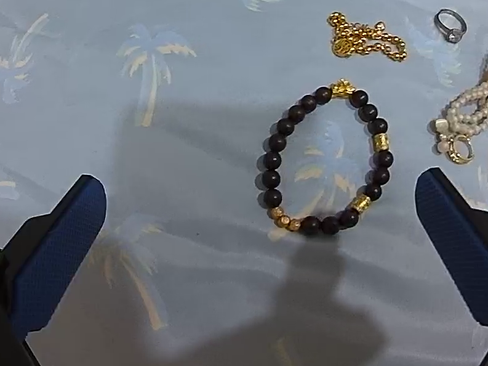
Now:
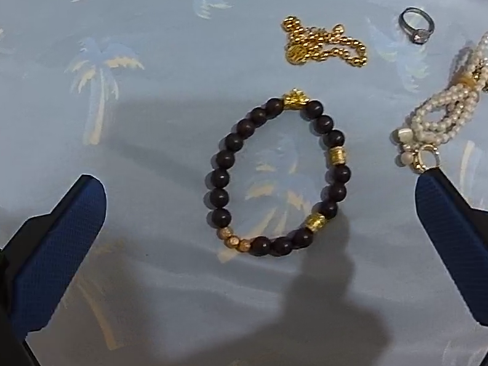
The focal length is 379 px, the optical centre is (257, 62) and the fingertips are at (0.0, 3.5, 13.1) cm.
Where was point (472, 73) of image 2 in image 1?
out of view
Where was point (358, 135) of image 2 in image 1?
[399, 123]
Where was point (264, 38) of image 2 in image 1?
[311, 31]
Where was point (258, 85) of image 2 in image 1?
[305, 74]
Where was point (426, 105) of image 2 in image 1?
[460, 98]
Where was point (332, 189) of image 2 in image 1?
[376, 173]
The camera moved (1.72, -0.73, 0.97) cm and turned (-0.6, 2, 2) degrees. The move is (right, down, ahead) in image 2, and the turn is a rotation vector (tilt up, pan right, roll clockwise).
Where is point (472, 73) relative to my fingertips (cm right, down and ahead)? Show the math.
Match in image 1: out of view, so can't triangulate
Depth by eye ~ 16.7 cm
Right of the camera ~ 10.7 cm
Down from the camera ~ 0.5 cm
From the fingertips = (right, down, depth) - fingertips = (10.7, 0.5, 16.7) - (0.0, 3.5, 13.1) = (10.7, -3.0, 3.6) cm
If I closed now, would that point be between the fingertips? no
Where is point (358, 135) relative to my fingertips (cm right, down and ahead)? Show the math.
Match in image 1: (399, 123)
Lens distortion: too large to triangulate
Depth by eye ~ 16.3 cm
Right of the camera ~ 4.5 cm
Down from the camera ~ 3.2 cm
From the fingertips = (right, down, depth) - fingertips = (4.5, 3.2, 16.3) - (0.0, 3.5, 13.1) = (4.5, -0.3, 3.2) cm
If I closed now, would that point be between the fingertips? no
